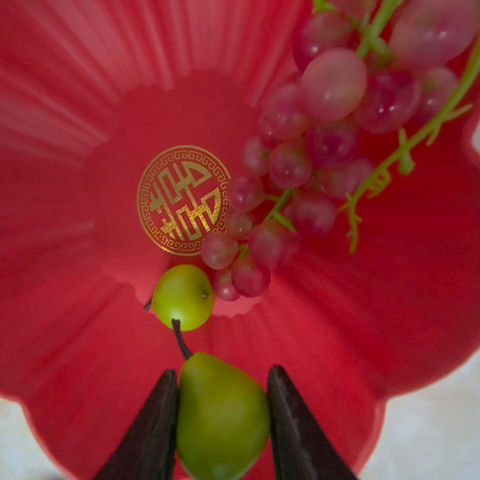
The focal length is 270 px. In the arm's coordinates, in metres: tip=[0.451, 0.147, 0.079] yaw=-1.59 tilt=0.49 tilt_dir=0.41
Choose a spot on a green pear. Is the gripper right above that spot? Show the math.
Green pear: pixel (223, 421)
Spot straight below the gripper: (219, 382)
Error right in the picture ≈ 0.005 m
Error up in the picture ≈ -0.001 m
Picture right, in the arm's axes = (cos(yaw), sin(yaw)) = (cos(-1.59), sin(-1.59)) = (-0.019, -1.000)
Picture up, in the arm's axes = (-sin(yaw), cos(yaw)) = (1.000, -0.019)
Move = error right × picture right + error up × picture up = 0.005 × (-0.019, -1.000) + (-0.001) × (1.000, -0.019) = (-0.001, -0.005) m
Target = tip + move = (0.451, 0.147) + (-0.001, -0.005) = (0.450, 0.142) m
Distance to move = √((-0.001)² + (-0.005)²) = 0.005 m
Lined up (within 0.02 m)? 0.005 < 0.02, so yes
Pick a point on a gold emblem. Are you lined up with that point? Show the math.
Gold emblem: pixel (183, 205)
Spot straight below the gripper: (219, 382)
Error right in the picture ≈ -0.034 m
Error up in the picture ≈ 0.061 m
Picture right, in the arm's axes = (cos(yaw), sin(yaw)) = (cos(-1.59), sin(-1.59)) = (-0.019, -1.000)
Picture up, in the arm's axes = (-sin(yaw), cos(yaw)) = (1.000, -0.019)
Move = error right × picture right + error up × picture up = -0.034 × (-0.019, -1.000) + 0.061 × (1.000, -0.019) = (0.062, 0.033) m
Target = tip + move = (0.451, 0.147) + (0.062, 0.033) = (0.513, 0.180) m
Distance to move = √(0.062² + 0.033²) = 0.070 m
Lined up (within 0.02 m)? 0.070 ≥ 0.02, so no
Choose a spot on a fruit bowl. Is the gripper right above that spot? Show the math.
Fruit bowl: pixel (82, 104)
Spot straight below the gripper: (219, 382)
Error right in the picture ≈ -0.091 m
Error up in the picture ≈ 0.116 m
Picture right, in the arm's axes = (cos(yaw), sin(yaw)) = (cos(-1.59), sin(-1.59)) = (-0.019, -1.000)
Picture up, in the arm's axes = (-sin(yaw), cos(yaw)) = (1.000, -0.019)
Move = error right × picture right + error up × picture up = -0.091 × (-0.019, -1.000) + 0.116 × (1.000, -0.019) = (0.118, 0.089) m
Target = tip + move = (0.451, 0.147) + (0.118, 0.089) = (0.569, 0.236) m
Distance to move = √(0.118² + 0.089²) = 0.148 m
Lined up (within 0.02 m)? 0.148 ≥ 0.02, so no
